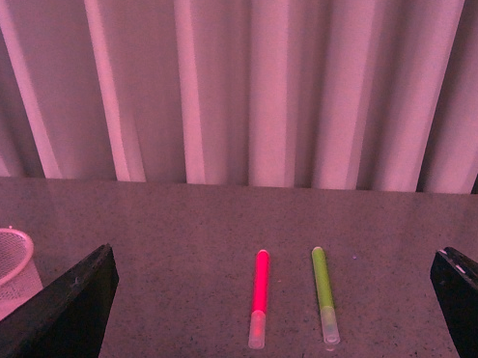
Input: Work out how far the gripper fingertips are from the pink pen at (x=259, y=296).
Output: The pink pen at (x=259, y=296) sits 34.2 centimetres from the gripper's fingertips.
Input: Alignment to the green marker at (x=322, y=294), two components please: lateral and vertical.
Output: Along its own axes, the gripper should go toward the green marker at (x=322, y=294) by 8.7 centimetres right and 26.2 centimetres down.
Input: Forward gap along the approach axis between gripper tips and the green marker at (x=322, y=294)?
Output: The approach depth from the fingertips to the green marker at (x=322, y=294) is about 22.5 centimetres.
